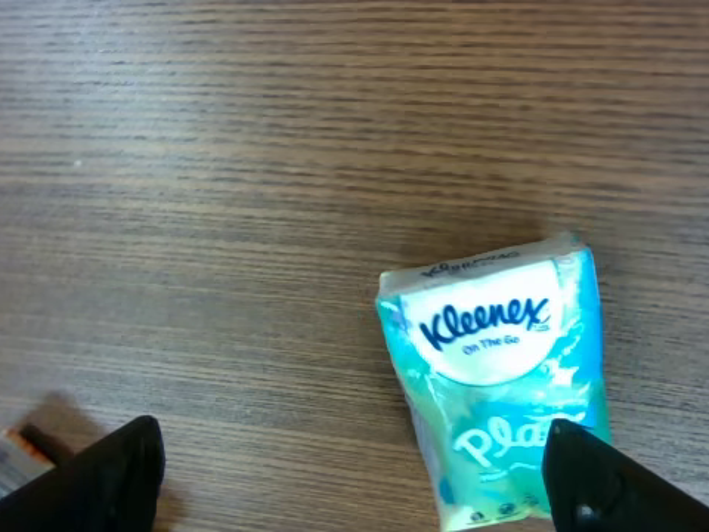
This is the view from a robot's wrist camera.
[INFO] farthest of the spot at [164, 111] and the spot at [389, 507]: spot at [389, 507]
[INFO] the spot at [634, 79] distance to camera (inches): 4.9
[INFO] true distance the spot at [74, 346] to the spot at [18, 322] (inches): 0.9
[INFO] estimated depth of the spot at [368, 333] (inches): 5.9
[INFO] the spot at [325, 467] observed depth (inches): 6.5
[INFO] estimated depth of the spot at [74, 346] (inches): 6.6
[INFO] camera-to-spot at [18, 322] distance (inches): 6.6
